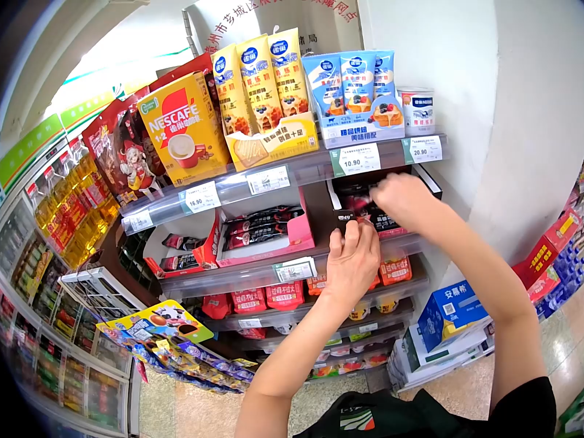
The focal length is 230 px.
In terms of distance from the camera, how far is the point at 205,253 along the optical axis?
387 millimetres

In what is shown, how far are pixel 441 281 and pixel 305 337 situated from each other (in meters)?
0.40

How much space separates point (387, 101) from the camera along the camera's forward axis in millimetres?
263

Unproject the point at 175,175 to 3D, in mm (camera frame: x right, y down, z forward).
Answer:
(-186, -68, 318)

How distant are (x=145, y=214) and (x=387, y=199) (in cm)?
40.7

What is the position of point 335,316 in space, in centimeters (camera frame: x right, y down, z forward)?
(6.1, 14.2, 30.1)

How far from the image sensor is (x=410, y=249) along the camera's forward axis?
0.48 meters

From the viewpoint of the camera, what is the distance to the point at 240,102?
271mm

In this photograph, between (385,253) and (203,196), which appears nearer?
(203,196)

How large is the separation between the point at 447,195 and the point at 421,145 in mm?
165

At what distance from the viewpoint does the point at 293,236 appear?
363 millimetres

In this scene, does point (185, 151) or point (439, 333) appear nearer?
point (185, 151)

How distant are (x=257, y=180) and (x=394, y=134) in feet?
0.70

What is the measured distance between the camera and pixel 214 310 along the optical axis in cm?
53.0

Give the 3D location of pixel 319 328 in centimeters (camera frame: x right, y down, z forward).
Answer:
(3.6, 16.0, 29.8)

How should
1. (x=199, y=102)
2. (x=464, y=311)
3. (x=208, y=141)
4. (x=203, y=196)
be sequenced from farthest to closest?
(x=464, y=311) → (x=203, y=196) → (x=208, y=141) → (x=199, y=102)

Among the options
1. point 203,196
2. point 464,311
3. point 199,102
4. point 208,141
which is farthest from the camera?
point 464,311

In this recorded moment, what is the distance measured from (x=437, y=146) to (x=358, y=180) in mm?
174

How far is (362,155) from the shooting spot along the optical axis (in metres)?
0.30

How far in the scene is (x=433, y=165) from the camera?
0.41 m

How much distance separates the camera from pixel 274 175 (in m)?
0.32

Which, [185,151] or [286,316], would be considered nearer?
[185,151]

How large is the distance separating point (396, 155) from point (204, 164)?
0.28 m
